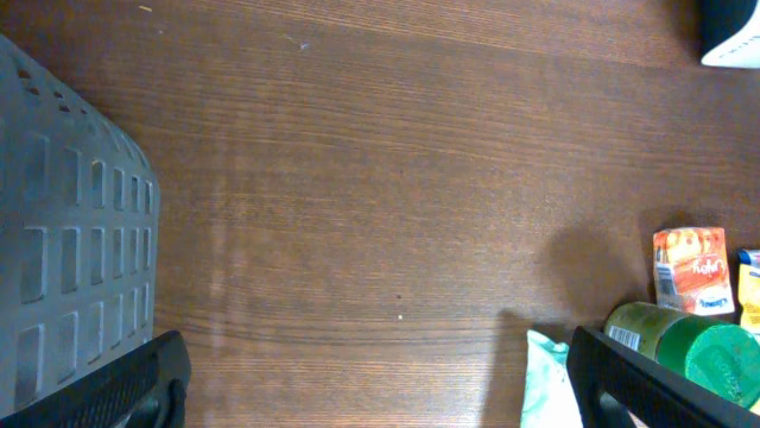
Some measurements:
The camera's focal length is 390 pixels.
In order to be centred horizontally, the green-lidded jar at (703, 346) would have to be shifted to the left.
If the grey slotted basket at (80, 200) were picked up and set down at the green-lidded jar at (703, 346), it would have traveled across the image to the right.
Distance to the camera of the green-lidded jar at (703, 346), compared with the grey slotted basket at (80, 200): farther.
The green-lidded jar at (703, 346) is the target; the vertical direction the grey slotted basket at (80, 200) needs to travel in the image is down.
